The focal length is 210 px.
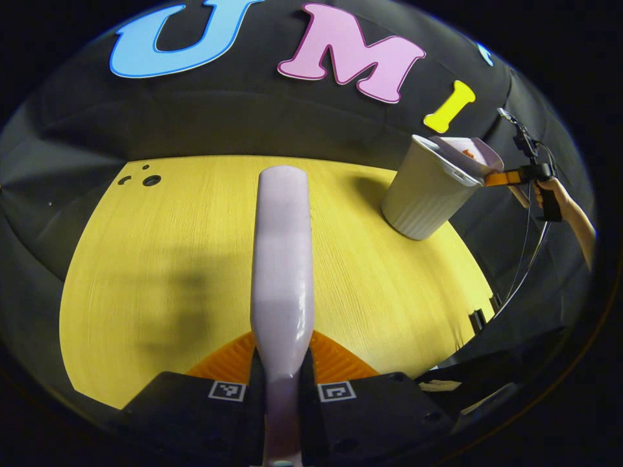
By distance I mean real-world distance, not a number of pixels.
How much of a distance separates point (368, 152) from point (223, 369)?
757 millimetres

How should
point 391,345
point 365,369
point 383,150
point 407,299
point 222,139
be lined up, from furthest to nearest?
point 383,150
point 222,139
point 407,299
point 391,345
point 365,369

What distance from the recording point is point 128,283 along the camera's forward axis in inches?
9.24

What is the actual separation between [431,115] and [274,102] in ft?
1.793

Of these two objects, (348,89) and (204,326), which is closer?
(204,326)

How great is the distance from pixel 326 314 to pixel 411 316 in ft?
0.588

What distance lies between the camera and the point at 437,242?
0.542 m

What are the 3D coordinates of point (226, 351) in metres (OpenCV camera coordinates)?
(-0.045, 0.075, 0.091)

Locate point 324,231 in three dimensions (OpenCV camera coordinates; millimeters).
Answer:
(29, -6, 443)

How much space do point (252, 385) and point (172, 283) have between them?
0.284 metres

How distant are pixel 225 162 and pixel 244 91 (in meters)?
0.247

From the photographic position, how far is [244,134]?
1.623 ft

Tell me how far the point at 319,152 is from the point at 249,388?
678 millimetres

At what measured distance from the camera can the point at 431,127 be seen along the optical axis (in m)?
0.585

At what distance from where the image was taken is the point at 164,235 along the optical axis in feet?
1.054

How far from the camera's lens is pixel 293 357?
0.285ft

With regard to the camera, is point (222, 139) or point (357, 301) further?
point (222, 139)

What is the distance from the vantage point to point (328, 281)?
1.164 ft

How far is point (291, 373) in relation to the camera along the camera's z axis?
0.082m

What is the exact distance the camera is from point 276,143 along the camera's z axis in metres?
0.556

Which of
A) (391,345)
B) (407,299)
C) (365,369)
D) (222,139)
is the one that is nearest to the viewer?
(365,369)

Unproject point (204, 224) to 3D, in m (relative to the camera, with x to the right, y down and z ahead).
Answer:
(-0.208, -0.021, 0.367)
